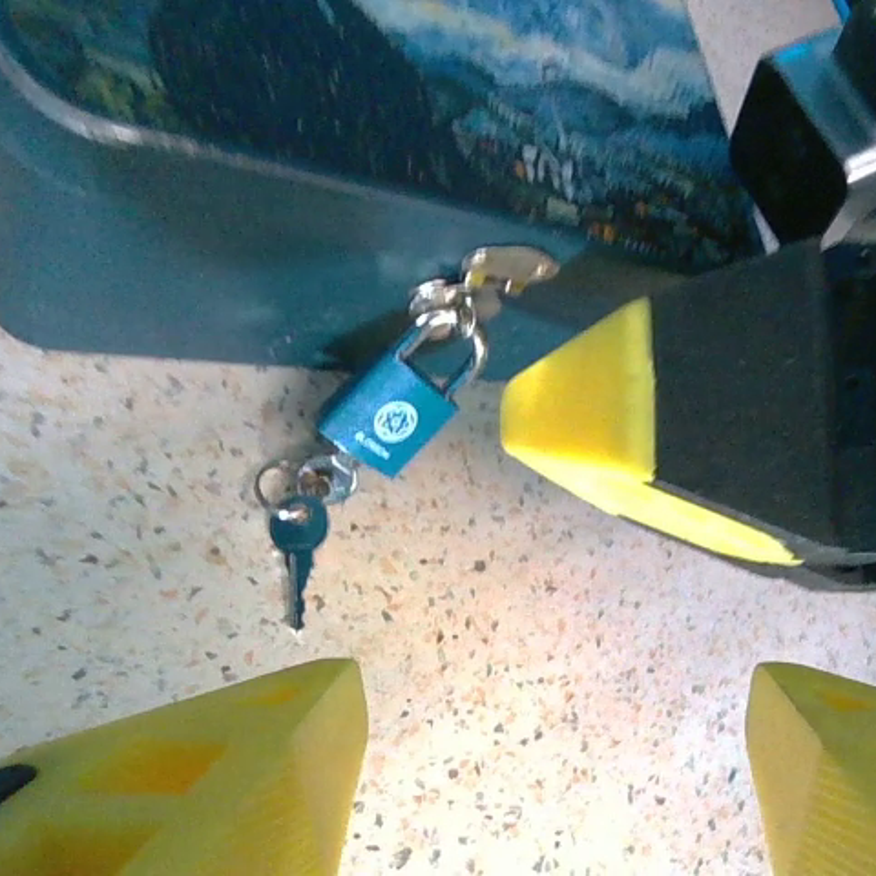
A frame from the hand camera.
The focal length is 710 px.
How far sideways, vertically and forward or back is the blue padlock seen at 385,417 from the tool tip?
Left by 4cm, up by 0cm, forward by 8cm

How far sideways, vertically and forward or back is the latch seen at 506,272 from the tool tip?
Left by 1cm, up by 4cm, forward by 8cm

distance left right from fingers to the key seen at 294,537?
Left by 6cm

Camera distance of the key seen at 294,537?
Roughly 16cm

